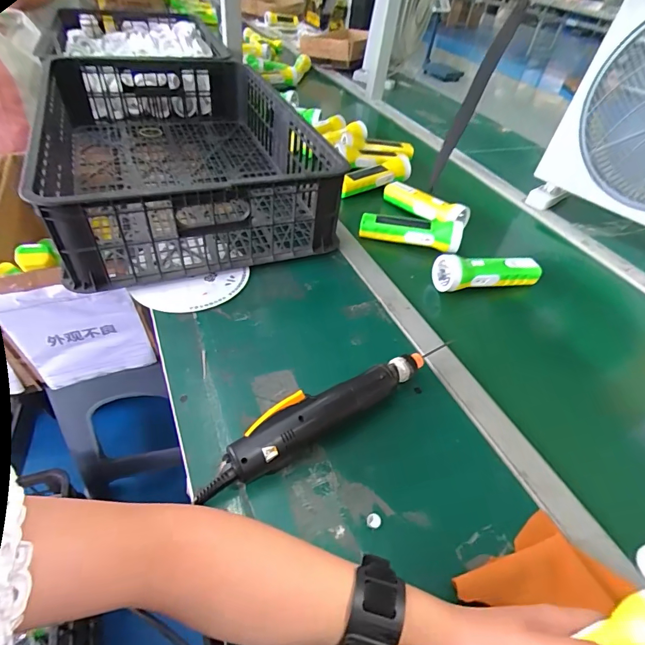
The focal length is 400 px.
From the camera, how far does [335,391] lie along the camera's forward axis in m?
0.417

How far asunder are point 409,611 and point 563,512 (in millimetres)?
204

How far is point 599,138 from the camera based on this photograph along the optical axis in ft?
2.522

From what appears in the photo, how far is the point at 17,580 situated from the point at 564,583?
0.378 m

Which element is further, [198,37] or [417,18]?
[417,18]

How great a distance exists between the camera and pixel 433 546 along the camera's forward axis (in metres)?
0.353

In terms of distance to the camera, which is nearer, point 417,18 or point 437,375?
point 437,375

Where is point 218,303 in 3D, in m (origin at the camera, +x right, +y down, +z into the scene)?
(-0.141, -0.026, 0.540)

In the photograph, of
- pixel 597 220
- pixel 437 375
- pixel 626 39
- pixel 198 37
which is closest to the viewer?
pixel 437 375

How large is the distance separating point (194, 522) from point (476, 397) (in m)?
0.341

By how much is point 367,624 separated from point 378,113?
1319 millimetres

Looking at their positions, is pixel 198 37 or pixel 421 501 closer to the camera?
pixel 421 501

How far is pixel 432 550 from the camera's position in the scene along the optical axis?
350 mm

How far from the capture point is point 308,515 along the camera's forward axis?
0.362m

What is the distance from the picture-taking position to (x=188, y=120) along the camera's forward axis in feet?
3.064

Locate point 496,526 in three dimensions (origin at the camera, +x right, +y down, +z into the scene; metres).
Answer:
(0.160, 0.188, 0.369)

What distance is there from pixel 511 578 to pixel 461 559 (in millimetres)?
39

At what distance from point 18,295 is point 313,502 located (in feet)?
1.659

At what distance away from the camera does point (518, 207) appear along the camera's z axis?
2.837ft

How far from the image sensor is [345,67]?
4.742 ft

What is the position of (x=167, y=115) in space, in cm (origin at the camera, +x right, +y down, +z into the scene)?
(-35.8, -47.8, 92.6)

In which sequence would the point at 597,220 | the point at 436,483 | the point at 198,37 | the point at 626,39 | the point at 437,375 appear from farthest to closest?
the point at 198,37, the point at 597,220, the point at 626,39, the point at 437,375, the point at 436,483

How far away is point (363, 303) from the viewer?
575 mm
